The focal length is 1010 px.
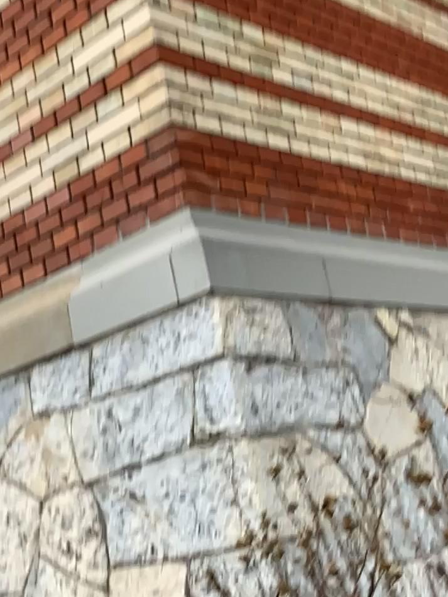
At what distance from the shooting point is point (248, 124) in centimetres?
351

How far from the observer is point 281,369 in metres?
3.00

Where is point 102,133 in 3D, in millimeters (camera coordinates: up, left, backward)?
(553, 405, -3349)

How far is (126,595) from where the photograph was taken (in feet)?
10.0

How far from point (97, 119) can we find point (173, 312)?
31.1 inches

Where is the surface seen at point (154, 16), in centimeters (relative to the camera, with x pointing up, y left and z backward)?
(94, 23, -332)

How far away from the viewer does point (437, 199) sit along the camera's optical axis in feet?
14.4

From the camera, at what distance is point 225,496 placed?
2.87 metres

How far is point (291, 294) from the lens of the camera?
10.5 ft

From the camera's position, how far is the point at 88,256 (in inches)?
132

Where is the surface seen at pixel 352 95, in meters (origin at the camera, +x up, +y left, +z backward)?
(0.82, -0.52, -4.12)

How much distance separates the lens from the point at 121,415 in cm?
309

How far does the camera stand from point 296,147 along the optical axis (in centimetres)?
368
